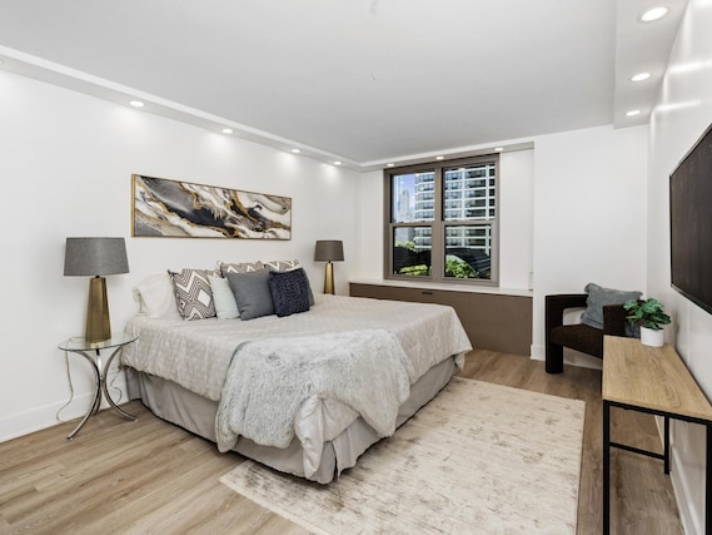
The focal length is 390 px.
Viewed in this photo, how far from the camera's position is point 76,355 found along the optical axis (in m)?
2.92

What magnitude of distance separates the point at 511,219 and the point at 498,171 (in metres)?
0.63

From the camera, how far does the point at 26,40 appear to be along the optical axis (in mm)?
2282

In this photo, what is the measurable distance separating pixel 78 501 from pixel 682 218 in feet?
10.8

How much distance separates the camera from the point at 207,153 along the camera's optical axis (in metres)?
3.77

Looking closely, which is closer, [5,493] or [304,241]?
[5,493]

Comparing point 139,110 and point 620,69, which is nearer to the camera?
point 620,69

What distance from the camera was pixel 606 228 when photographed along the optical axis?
3.95m

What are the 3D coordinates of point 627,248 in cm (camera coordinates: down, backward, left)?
(-19, -386, -267)

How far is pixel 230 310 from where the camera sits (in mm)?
3308

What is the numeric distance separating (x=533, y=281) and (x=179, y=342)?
365 cm

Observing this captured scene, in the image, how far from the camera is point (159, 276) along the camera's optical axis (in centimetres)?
337

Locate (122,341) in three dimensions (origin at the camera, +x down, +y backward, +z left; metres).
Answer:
(0.52, -2.71, 1.65)

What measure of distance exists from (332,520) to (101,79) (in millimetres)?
3211

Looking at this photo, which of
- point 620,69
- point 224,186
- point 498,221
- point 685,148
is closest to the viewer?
point 685,148

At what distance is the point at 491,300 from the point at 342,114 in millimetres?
2685

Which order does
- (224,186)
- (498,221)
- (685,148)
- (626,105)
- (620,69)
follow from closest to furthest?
(685,148)
(620,69)
(626,105)
(224,186)
(498,221)

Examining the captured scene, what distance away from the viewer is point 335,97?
3154 millimetres

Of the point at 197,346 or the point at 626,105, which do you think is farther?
the point at 626,105

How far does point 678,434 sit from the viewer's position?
6.59 feet

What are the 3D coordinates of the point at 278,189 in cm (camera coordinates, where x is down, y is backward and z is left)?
(-91, -454, 91)

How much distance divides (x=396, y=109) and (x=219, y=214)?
198 cm

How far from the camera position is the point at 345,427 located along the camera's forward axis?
2103 millimetres
